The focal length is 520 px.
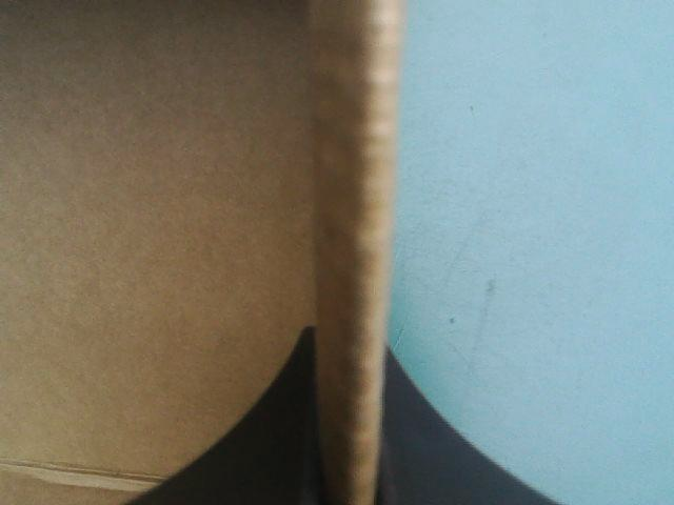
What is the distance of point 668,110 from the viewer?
0.401 metres

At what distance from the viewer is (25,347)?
19.6cm

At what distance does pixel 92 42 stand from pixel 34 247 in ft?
0.244

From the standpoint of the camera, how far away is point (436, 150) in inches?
16.37

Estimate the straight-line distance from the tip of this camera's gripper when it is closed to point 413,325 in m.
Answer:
0.271

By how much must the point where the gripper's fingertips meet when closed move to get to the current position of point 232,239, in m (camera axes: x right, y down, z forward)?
(-0.037, -0.028, 0.055)

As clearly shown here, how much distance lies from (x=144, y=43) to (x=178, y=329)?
9.8 cm

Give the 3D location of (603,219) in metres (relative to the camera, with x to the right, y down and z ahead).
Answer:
(0.198, -0.007, 0.387)

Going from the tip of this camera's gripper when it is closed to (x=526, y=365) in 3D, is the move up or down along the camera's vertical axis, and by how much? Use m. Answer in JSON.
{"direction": "down", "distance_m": 0.065}

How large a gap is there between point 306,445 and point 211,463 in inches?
0.52

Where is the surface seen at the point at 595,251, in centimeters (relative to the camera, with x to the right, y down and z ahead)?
(18.9, 1.7, 38.2)

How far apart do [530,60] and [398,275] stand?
206 millimetres

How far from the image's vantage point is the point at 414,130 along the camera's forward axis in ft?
1.386

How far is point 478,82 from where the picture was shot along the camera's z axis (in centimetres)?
42.6

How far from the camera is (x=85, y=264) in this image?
186mm

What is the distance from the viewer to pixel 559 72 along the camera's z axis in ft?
1.375

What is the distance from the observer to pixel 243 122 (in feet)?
0.549

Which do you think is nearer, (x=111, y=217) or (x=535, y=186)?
(x=111, y=217)

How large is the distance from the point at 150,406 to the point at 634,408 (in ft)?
1.040

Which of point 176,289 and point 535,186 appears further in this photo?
point 535,186

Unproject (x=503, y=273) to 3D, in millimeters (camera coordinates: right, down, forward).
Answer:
(124, 33, 386)

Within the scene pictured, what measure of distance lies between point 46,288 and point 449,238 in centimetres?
28.3

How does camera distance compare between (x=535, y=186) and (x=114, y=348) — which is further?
(x=535, y=186)

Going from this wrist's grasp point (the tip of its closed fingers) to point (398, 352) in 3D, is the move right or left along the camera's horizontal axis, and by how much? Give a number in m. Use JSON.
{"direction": "right", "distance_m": 0.045}

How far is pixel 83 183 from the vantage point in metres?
0.179
